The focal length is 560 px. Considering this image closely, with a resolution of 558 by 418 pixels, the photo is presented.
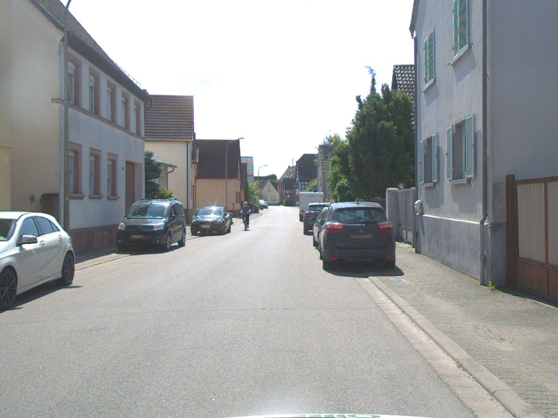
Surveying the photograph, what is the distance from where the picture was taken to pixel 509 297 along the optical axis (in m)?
8.95

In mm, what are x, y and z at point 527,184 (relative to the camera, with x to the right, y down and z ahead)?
(4181, -399, 9277)

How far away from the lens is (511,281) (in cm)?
986

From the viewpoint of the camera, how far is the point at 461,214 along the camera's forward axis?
40.1 ft

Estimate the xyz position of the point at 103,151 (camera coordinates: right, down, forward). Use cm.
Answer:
(-661, -208, 2160)

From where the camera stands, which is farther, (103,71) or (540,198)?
(103,71)

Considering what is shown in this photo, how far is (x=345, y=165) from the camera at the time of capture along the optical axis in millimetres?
28145

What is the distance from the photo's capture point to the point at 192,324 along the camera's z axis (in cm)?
719

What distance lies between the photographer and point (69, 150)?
17.7 metres

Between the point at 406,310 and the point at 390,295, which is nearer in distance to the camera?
the point at 406,310

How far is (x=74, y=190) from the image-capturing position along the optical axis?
19.4 metres

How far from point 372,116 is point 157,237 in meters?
12.6

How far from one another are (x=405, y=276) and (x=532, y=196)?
12.3 feet

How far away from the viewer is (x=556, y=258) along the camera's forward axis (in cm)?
833

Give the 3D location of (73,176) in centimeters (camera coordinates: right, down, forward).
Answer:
(-694, -106, 1944)

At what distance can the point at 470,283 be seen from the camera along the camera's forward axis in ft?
33.8

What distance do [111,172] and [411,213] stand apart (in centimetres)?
1206

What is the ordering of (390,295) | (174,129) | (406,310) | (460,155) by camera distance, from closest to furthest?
1. (406,310)
2. (390,295)
3. (460,155)
4. (174,129)

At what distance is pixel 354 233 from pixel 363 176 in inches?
550

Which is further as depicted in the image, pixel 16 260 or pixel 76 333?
pixel 16 260

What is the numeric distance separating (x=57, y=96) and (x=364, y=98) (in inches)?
636

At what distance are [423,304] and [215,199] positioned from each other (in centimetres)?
5912

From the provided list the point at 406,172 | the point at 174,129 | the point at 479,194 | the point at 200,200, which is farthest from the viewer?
the point at 200,200
